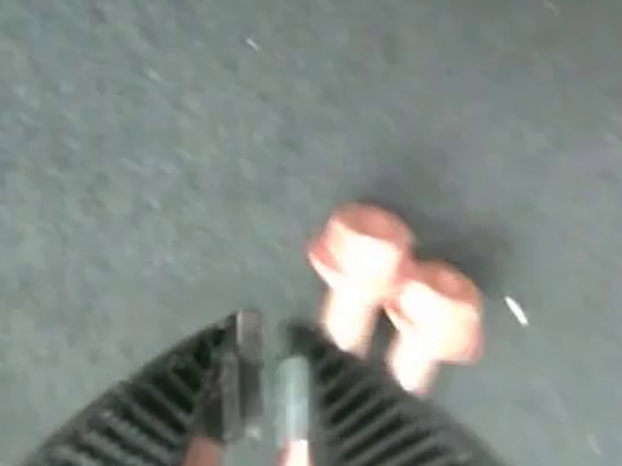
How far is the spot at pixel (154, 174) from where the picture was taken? 0.155 m.
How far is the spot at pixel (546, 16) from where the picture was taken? 0.140 m.
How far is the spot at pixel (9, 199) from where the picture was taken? 0.158 m.
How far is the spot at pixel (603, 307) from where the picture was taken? 0.171 m.
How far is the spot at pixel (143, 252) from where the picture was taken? 0.164 m.
